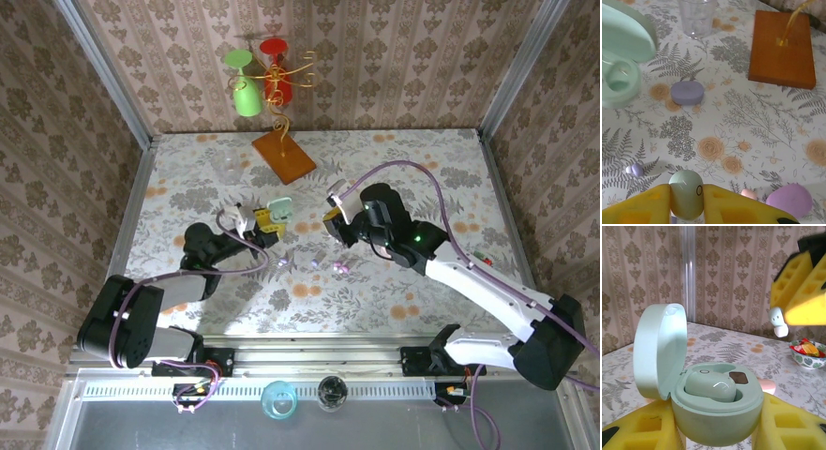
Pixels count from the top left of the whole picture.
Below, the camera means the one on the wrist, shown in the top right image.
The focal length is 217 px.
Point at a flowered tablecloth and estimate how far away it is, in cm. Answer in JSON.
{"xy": [753, 118], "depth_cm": 37.6}
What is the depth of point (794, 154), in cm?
33.9
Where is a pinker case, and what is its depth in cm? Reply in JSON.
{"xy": [789, 200], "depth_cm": 27.8}
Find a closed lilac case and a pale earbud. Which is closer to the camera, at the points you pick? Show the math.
Closed lilac case: at (687, 92), depth ≈ 38.0 cm
Pale earbud: at (686, 191), depth ≈ 8.6 cm
Depths: 8.6 < 38.0
Answer: pale earbud
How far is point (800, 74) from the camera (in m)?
0.404
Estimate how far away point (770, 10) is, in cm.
54.5
